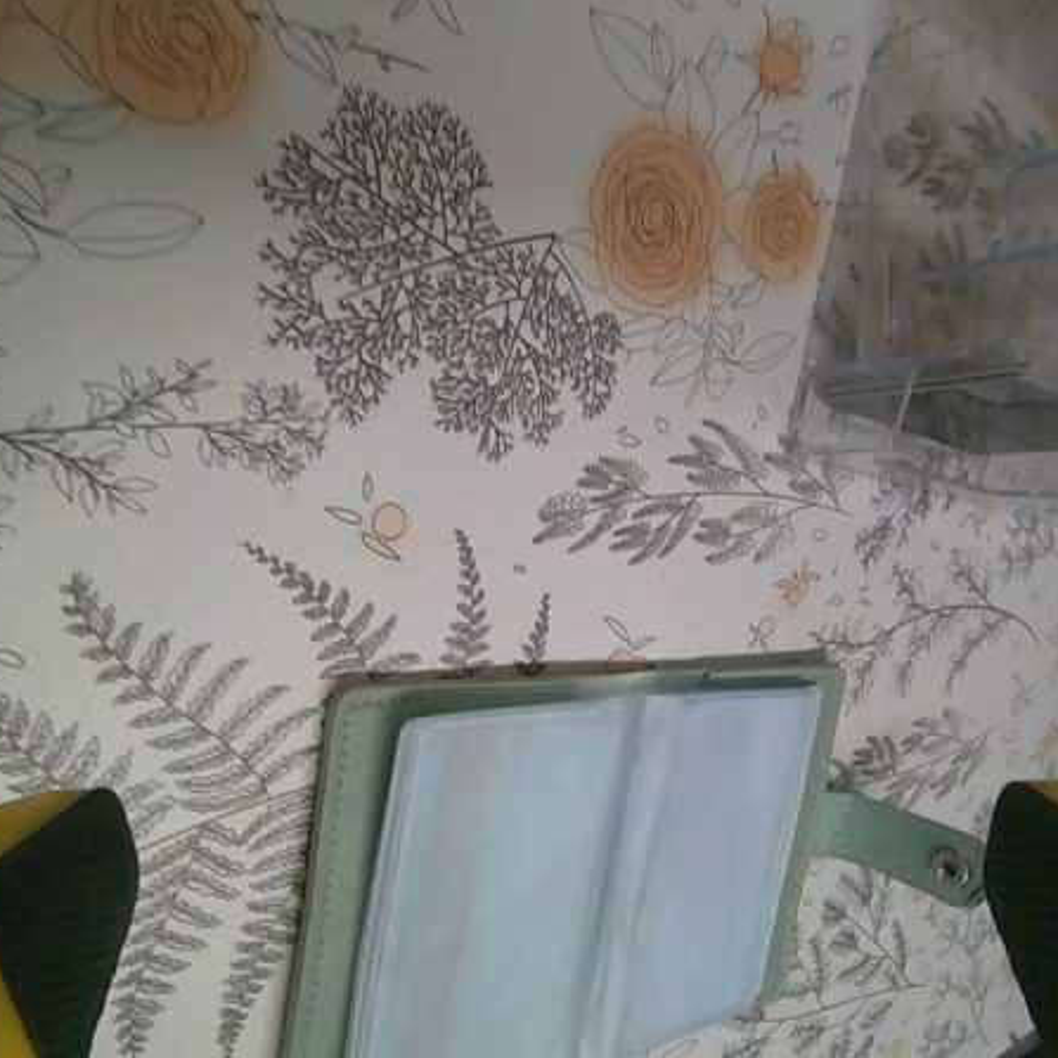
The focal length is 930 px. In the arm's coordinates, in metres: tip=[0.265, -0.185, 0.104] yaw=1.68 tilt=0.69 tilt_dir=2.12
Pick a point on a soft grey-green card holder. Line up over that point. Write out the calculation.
Soft grey-green card holder: pixel (562, 862)
Spot straight below the gripper: (250, 616)
Error right in the picture ≈ 0.064 m
Error up in the picture ≈ -0.069 m
Picture right, in the arm's axes = (cos(yaw), sin(yaw)) = (cos(1.68), sin(1.68)) = (-0.109, 0.994)
Picture up, in the arm's axes = (-sin(yaw), cos(yaw)) = (-0.994, -0.109)
Move = error right · picture right + error up · picture up = 0.064 · (-0.109, 0.994) + (-0.069) · (-0.994, -0.109) = (0.062, 0.071) m
Goal = tip + move = (0.265, -0.185) + (0.062, 0.071) = (0.327, -0.114) m
Length of the move = √(0.062² + 0.071²) = 0.094 m
Lined up before the move (within 0.02 m)? 0.094 ≥ 0.02, so no
